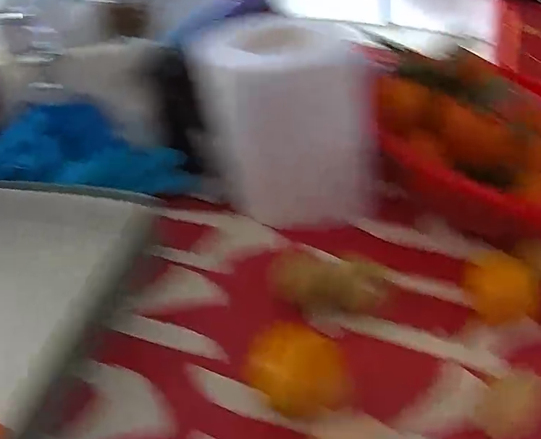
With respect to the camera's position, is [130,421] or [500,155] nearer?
[130,421]

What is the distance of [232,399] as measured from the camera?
0.18 metres

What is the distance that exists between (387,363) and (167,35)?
0.23m

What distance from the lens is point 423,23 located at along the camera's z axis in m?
1.37

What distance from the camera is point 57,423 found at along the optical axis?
6.84 inches

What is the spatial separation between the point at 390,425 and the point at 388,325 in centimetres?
5.0

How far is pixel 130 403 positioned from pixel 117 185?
0.451ft

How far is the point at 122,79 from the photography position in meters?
0.26

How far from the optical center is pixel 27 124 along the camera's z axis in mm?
278

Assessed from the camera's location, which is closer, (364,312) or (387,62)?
(364,312)

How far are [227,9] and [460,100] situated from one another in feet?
0.57

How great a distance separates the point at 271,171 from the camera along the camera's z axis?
0.23 metres

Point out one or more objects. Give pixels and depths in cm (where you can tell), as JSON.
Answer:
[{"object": "pale husked fruit", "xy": [510, 404], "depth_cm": 14.8}, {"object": "white paper towel roll", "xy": [290, 125], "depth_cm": 21.3}, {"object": "red plastic mesh basket", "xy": [489, 184]}]

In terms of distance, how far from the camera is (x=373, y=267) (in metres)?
0.20

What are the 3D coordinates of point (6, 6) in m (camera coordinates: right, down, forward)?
(-0.154, -0.148, 0.228)

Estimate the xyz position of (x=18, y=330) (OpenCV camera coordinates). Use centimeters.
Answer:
(-13.9, 5.9, 21.4)

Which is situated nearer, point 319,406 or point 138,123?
point 319,406

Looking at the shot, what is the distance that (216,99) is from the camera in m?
0.22
